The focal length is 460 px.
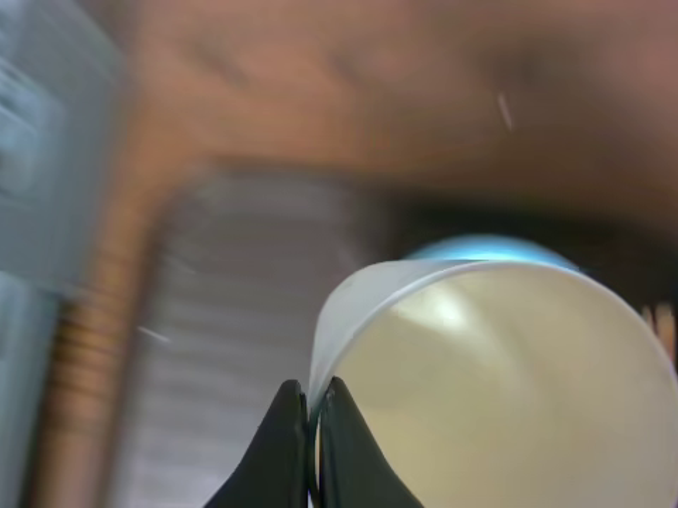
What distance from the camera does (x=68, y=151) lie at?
24.9cm

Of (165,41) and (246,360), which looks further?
(165,41)

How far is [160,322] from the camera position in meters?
0.260

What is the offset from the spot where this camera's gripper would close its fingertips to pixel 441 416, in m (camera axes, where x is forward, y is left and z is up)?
(0.036, -0.036, -0.011)

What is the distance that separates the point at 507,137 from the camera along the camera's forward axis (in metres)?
0.275

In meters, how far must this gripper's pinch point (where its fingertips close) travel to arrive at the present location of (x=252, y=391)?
0.167

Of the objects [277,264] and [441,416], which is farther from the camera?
[277,264]

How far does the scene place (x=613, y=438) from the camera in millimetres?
122

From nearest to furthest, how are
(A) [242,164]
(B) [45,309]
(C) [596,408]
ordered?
(C) [596,408] < (B) [45,309] < (A) [242,164]

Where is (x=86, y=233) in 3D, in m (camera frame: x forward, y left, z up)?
(0.268, 0.154, 0.013)

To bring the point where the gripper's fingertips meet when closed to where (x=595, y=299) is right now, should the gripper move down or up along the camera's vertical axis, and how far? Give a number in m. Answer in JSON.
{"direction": "up", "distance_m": 0.022}

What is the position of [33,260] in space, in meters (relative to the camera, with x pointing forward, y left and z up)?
(0.228, 0.160, -0.003)

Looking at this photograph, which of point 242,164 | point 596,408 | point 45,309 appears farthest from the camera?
point 242,164

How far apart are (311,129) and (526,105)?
0.128 m

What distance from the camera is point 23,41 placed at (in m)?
0.213

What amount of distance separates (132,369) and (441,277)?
0.665 ft

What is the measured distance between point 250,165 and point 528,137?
0.165 m

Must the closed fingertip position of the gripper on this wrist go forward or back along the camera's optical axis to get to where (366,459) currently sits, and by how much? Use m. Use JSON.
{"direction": "back", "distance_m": 0.030}

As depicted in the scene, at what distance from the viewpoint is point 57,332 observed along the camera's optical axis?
0.816 ft

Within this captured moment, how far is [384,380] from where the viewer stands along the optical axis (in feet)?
0.424

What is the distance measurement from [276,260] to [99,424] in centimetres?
13.6

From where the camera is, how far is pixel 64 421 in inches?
9.82

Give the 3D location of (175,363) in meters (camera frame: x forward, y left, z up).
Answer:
(0.255, 0.093, -0.062)

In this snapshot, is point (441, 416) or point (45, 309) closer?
point (441, 416)

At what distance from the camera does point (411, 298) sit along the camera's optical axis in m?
0.131

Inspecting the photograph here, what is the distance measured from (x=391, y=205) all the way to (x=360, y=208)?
1.8cm

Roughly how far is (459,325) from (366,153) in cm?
16.6
